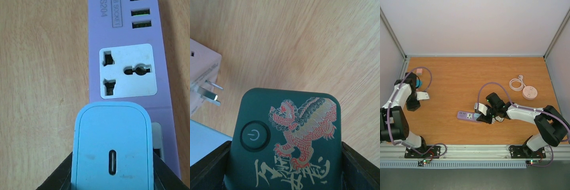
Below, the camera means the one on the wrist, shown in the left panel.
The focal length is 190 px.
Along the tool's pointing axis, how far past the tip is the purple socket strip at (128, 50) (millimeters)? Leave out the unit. 50
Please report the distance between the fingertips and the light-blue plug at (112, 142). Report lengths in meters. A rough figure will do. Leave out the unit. 0.03
